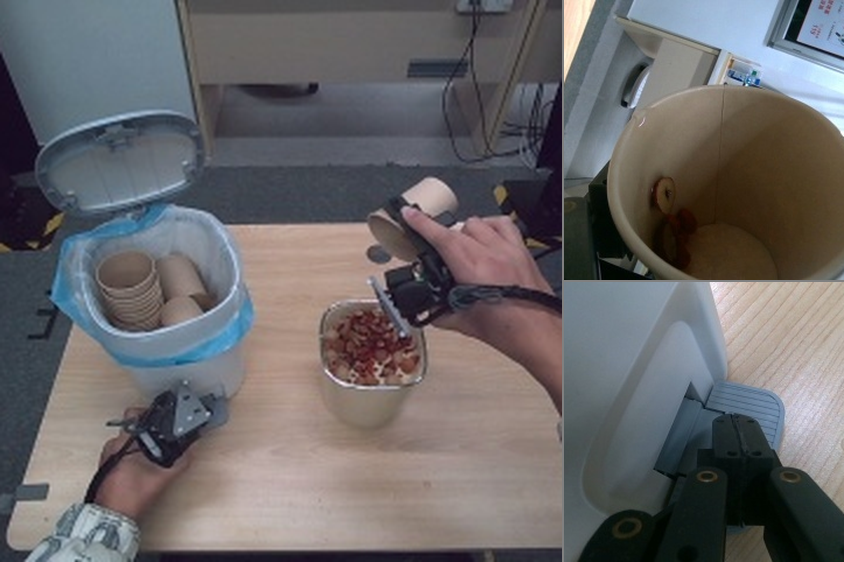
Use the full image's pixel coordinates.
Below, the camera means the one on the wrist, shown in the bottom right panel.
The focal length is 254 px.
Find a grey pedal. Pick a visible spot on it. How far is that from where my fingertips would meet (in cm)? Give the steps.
Where the fingertips would meet: at (729, 438), depth ≈ 11.4 cm
Grey pedal: at (748, 408), depth ≈ 12.1 cm
Ahead = object depth − fingertip depth = 12.1 − 11.4 = 0.7 cm
Right of the fingertips ≈ 1.0 cm
Down from the fingertips ≈ -1.4 cm
Total distance = √(ahead² + right² + down²) = √(0.7² + 1.0² + (-1.4)²) = 1.9 cm
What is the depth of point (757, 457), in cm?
7.5
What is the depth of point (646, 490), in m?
0.08
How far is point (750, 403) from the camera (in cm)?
12.2
